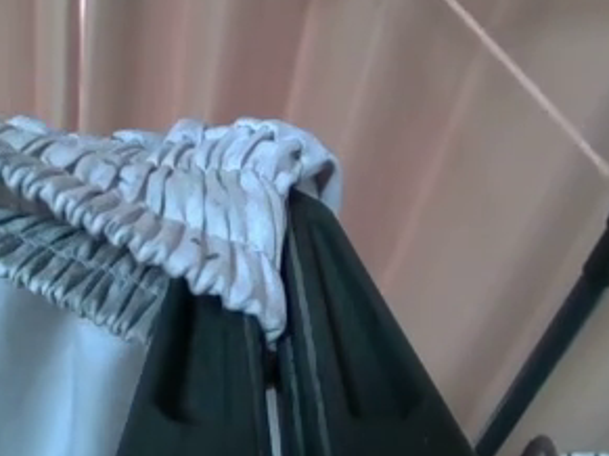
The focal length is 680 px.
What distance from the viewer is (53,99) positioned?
95.4 cm

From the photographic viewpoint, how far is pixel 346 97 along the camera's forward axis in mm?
845

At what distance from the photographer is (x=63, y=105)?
0.958 metres

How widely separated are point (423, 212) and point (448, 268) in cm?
9.5

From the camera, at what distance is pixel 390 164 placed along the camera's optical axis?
0.883m

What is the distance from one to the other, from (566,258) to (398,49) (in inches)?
13.44

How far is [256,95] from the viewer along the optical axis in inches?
34.33

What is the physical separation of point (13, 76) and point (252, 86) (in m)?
0.368

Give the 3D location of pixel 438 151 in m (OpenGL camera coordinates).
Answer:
(0.161, 0.092, -0.857)

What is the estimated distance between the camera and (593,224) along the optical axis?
860 mm

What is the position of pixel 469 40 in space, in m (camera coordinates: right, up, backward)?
(0.177, 0.203, -0.771)

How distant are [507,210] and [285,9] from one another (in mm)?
366

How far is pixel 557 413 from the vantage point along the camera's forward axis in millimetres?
821

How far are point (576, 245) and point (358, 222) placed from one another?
266 mm

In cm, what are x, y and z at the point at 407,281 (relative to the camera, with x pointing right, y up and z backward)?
(14.2, -7.6, -98.1)

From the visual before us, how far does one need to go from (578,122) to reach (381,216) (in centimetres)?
25.9

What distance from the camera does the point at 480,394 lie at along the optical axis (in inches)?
41.97

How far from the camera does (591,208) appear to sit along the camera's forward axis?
0.851m
